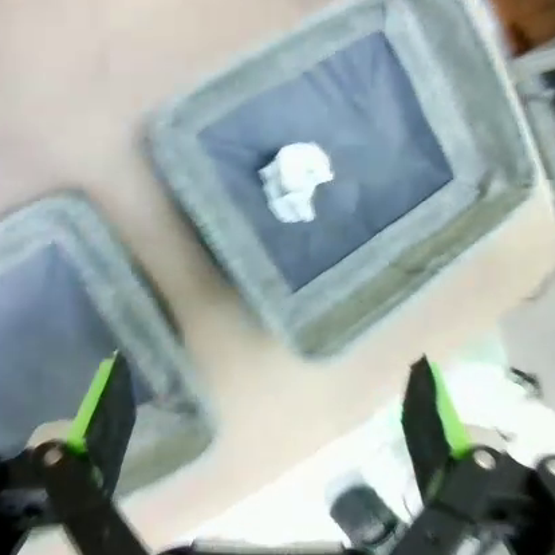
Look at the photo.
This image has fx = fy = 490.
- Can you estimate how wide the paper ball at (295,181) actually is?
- Best guess: 5.8 cm.
